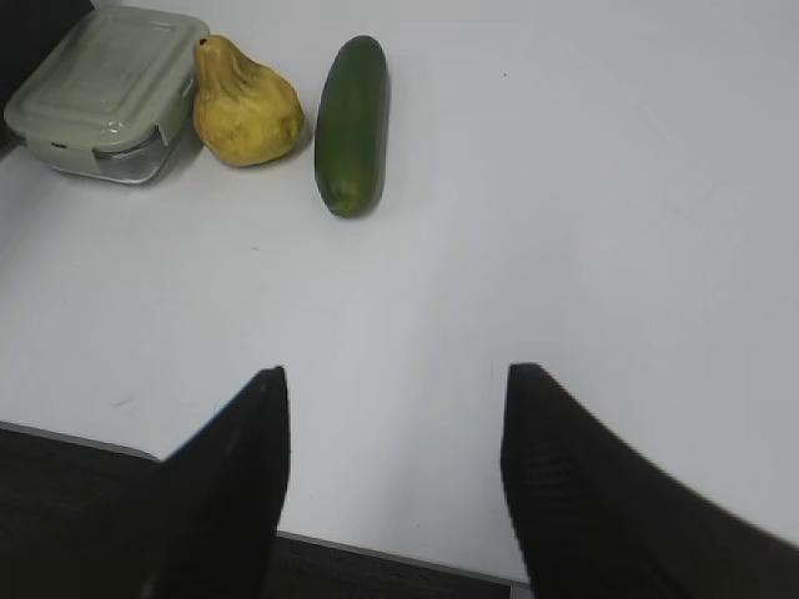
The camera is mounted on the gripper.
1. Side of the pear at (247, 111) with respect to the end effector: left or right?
left
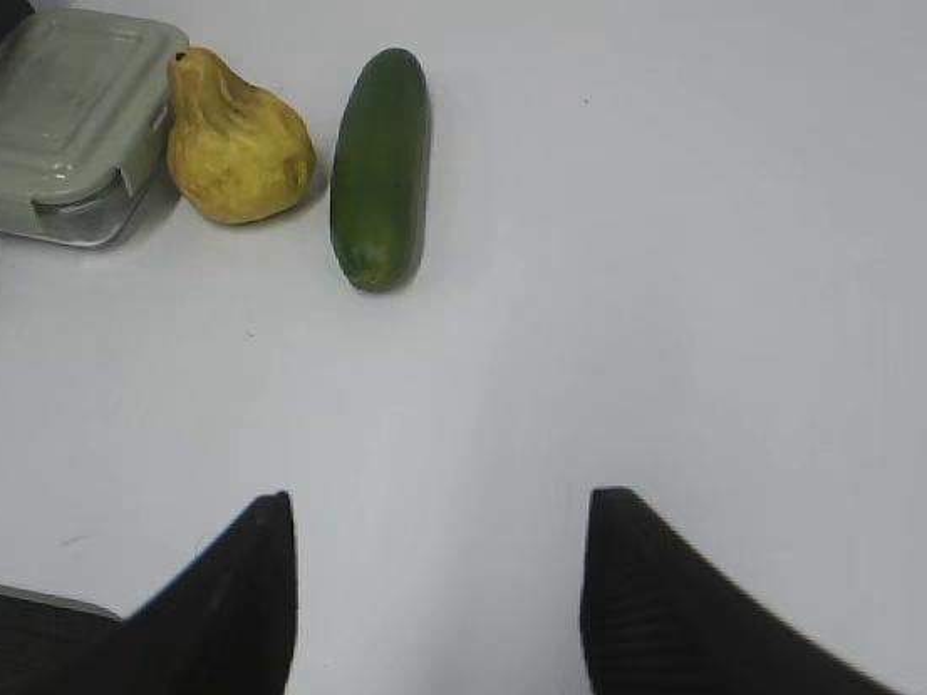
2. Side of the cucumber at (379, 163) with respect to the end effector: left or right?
left
